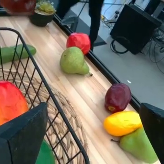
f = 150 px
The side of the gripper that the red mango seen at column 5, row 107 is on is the left.
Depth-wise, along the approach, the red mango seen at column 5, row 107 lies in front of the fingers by 4.0 inches.
